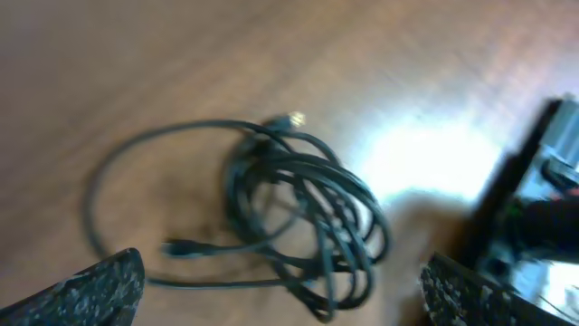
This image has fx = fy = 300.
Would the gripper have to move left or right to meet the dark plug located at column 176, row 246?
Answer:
left
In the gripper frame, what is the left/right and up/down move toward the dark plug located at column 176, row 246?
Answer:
9.7 centimetres left / 10.3 centimetres down
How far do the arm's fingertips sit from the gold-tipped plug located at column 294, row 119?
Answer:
roughly 21.9 centimetres
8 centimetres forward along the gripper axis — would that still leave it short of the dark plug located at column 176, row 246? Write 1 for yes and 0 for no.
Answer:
1
